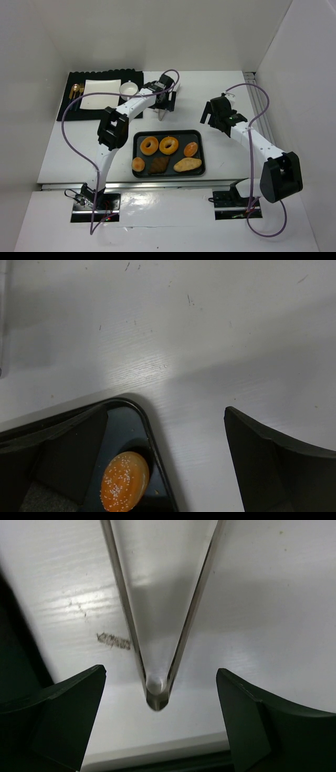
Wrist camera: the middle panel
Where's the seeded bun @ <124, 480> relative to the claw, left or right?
left

